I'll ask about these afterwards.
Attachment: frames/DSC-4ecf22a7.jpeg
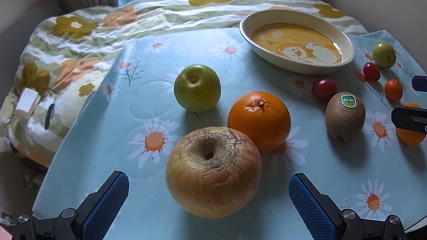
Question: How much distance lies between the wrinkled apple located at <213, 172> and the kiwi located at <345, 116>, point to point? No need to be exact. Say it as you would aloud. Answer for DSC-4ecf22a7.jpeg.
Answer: fifteen centimetres

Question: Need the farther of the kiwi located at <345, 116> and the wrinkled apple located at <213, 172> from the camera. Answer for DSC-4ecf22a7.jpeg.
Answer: the kiwi

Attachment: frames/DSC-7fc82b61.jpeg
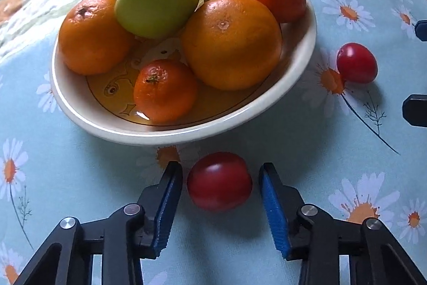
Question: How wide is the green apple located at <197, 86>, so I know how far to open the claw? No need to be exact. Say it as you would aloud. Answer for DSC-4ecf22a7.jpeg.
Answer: five centimetres

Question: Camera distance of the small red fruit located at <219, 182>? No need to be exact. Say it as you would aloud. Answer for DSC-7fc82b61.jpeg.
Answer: ten centimetres

